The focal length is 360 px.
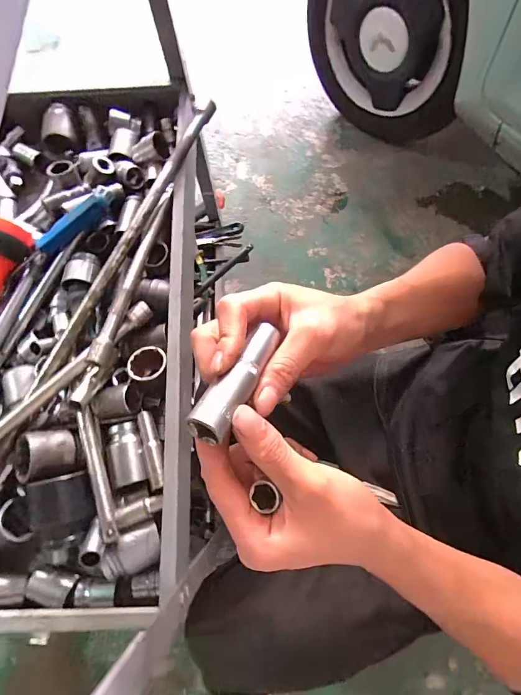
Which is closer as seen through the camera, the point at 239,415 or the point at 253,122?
the point at 239,415

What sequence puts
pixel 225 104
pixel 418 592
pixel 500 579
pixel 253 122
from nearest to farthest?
pixel 418 592, pixel 500 579, pixel 225 104, pixel 253 122

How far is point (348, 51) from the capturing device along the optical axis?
3.008ft

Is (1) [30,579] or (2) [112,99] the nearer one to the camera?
(1) [30,579]

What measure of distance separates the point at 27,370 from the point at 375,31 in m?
1.010

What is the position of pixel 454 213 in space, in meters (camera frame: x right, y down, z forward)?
(0.544, -0.376, 1.017)

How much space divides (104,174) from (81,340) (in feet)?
0.821

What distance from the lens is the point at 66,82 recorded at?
5.352 feet

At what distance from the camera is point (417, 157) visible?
103.6 cm

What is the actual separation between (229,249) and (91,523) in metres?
0.621

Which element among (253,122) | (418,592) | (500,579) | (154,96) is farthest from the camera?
(253,122)

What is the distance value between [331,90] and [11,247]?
3.207 feet

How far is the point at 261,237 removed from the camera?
3.282ft

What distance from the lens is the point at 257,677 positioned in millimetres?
430

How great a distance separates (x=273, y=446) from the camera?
18.7 centimetres

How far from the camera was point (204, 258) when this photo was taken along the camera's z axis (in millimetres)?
805

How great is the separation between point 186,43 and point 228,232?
0.450m

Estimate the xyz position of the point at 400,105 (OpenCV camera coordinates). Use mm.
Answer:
(373, -644, 964)

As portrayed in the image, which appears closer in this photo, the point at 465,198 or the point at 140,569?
the point at 140,569

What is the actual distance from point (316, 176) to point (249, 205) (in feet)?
0.736

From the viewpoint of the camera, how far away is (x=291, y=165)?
3.599ft

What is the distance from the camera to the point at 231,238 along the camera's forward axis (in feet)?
2.689

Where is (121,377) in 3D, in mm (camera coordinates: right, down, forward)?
(-154, 33, 401)
